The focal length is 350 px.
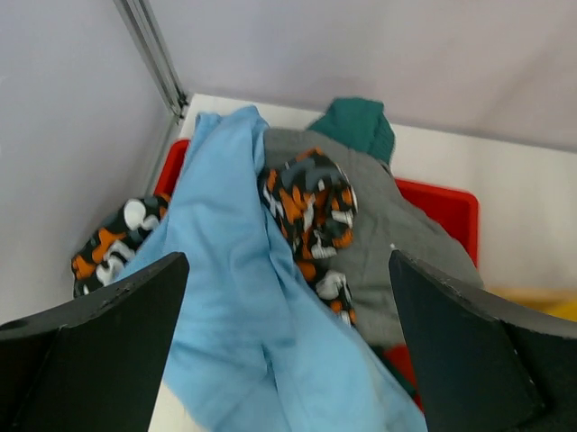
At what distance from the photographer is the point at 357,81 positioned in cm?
54.2

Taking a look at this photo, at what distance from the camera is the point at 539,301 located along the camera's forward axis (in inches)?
17.33

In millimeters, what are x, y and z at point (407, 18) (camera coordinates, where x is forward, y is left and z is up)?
(429, -144, 241)

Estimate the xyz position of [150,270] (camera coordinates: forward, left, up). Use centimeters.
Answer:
(11.8, 4.7, -1.8)

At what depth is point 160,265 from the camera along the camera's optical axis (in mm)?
124

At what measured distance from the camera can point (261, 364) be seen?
13.65 inches

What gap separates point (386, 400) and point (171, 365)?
22.1 centimetres

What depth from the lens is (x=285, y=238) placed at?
38.7 cm

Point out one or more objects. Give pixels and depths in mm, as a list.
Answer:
- camouflage shorts (311, 202): 334 mm
- red bin (442, 202): 485 mm

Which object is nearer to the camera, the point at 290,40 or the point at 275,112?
the point at 290,40

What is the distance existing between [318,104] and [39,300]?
0.487m

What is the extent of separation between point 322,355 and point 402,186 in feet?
0.831

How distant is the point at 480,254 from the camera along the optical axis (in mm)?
536

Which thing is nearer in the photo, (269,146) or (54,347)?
(54,347)

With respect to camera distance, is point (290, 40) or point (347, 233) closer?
point (347, 233)

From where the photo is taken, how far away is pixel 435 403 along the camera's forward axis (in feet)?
0.343

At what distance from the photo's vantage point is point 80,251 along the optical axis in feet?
1.441

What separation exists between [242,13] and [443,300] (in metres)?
0.481
